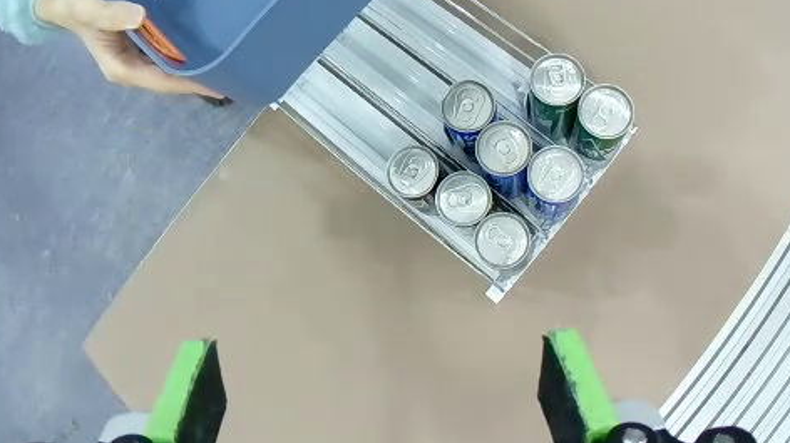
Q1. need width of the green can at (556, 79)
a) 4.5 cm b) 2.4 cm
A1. a

